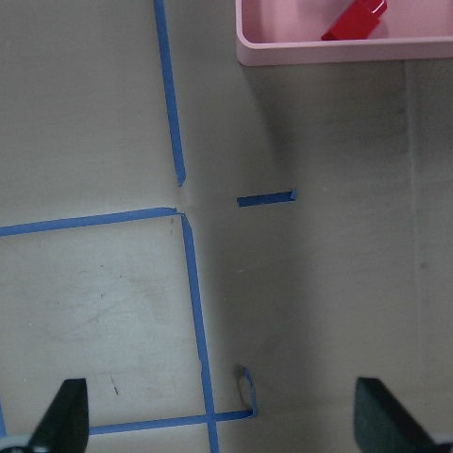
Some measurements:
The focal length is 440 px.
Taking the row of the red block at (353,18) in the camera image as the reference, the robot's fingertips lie below it.
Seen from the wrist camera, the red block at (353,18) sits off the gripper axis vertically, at 8.7 inches up.
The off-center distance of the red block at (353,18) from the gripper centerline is 5.3 inches right.
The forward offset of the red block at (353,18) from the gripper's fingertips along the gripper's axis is 10.6 inches.
